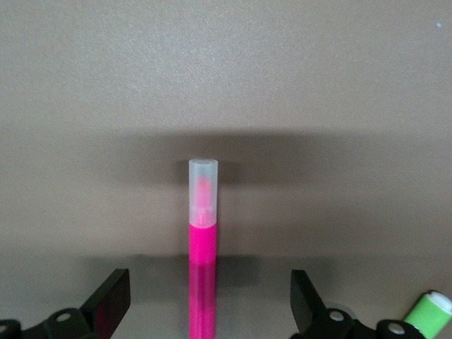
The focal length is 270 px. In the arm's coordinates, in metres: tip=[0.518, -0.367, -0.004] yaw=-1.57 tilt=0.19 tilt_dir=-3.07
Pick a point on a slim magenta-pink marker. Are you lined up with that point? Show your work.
Slim magenta-pink marker: at (203, 241)
Going straight down, the gripper lands at: (210, 276)
Gap right in the image ~ -0.003 m
Gap up in the image ~ 0.028 m
Image right, in the arm's axes = (cos(yaw), sin(yaw)) = (cos(-1.57), sin(-1.57)) = (0.001, -1.000)
Image up, in the arm's axes = (-sin(yaw), cos(yaw)) = (1.000, 0.001)
Move = gap right * image right + gap up * image up = -0.003 * (0.001, -1.000) + 0.028 * (1.000, 0.001) = (0.028, 0.003) m
Goal = tip + move = (0.518, -0.367) + (0.028, 0.003) = (0.546, -0.364) m
Length of the move = sqrt(0.028**2 + 0.003**2) = 0.028 m
Lined up (within 0.02 m)? 0.028 >= 0.02, so no
